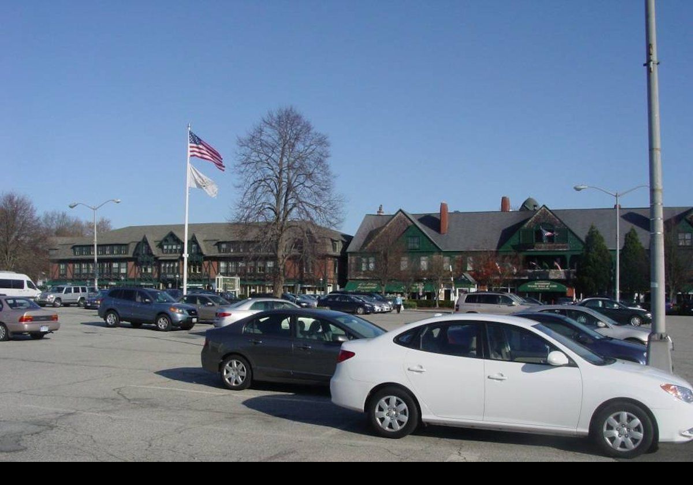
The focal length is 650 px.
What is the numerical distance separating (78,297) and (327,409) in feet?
173

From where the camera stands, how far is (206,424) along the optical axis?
909cm

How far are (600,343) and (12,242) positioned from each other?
76267 mm

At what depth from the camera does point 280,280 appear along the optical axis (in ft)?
186

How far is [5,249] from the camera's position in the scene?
74938 millimetres

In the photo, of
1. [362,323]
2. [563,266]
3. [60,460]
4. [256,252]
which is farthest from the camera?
[563,266]

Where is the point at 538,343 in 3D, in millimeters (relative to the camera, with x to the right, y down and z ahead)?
(2311, 1220, 7875)

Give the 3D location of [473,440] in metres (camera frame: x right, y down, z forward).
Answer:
(1.60, 2.50, 8.27)

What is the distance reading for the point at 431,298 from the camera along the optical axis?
246 feet

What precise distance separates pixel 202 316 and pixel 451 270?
141 feet

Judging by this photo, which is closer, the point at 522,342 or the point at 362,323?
the point at 522,342

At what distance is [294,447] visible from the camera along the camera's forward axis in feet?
25.6

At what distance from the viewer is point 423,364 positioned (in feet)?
26.7

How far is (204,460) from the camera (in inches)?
283

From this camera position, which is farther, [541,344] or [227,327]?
[227,327]

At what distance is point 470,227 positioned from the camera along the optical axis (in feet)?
261

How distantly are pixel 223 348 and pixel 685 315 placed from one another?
167 ft

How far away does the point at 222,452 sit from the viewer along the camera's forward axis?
24.7 feet

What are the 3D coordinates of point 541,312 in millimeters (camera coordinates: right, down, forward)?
(4506, 1622, 15125)

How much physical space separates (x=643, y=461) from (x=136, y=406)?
7.35 m

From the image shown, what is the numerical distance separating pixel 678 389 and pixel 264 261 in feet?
186

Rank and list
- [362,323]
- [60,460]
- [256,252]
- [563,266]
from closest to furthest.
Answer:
[60,460] → [362,323] → [256,252] → [563,266]

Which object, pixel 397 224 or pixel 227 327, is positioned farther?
pixel 397 224
